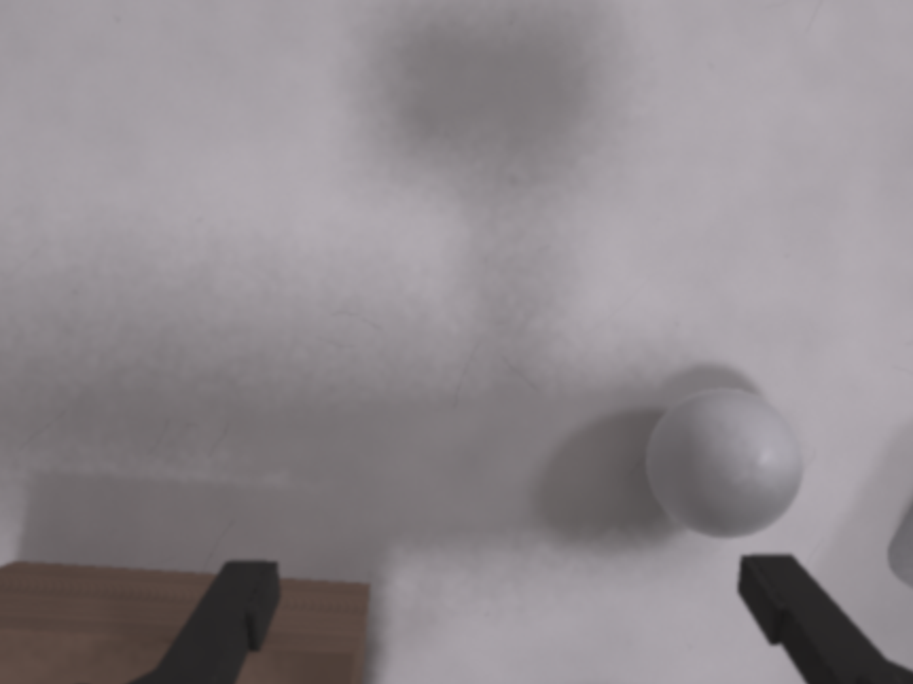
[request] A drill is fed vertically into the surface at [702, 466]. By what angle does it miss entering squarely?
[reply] About 37°.
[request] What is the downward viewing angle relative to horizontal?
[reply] About 83°.
